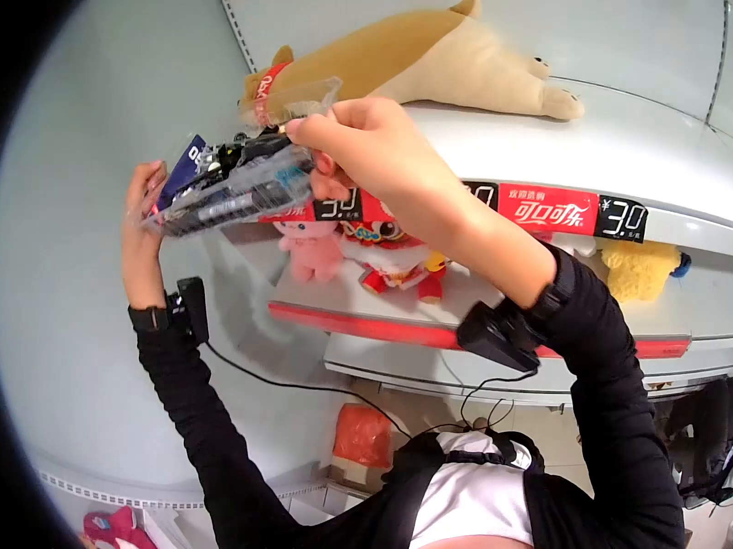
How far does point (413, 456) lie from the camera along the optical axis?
1.634 ft

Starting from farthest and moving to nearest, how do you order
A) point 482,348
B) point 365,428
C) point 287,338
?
1. point 365,428
2. point 287,338
3. point 482,348

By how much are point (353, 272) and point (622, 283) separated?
0.501 m

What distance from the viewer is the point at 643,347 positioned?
28.9cm

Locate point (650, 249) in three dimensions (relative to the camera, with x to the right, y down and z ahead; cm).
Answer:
(42.7, -3.8, 26.0)

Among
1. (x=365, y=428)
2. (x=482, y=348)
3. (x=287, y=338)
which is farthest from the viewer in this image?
(x=365, y=428)

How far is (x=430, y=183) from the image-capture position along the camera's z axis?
0.127 metres

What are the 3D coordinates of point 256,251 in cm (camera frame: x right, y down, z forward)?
(-24.6, -5.0, 59.3)

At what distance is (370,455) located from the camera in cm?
115.8

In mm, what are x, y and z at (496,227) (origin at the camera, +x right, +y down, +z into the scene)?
(69, -26, 137)

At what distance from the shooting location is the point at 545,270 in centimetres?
15.0

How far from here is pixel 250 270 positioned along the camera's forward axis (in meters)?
0.626

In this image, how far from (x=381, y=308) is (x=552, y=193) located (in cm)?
38.1

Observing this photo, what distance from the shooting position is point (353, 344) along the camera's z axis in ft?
2.581

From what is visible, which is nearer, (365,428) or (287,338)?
(287,338)

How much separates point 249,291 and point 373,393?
2.659 ft

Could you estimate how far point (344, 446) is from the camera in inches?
48.40

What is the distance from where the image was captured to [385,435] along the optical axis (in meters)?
1.230

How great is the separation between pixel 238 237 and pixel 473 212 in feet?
1.815

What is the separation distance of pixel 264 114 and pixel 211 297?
54.8 centimetres

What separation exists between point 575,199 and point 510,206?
0.053 metres
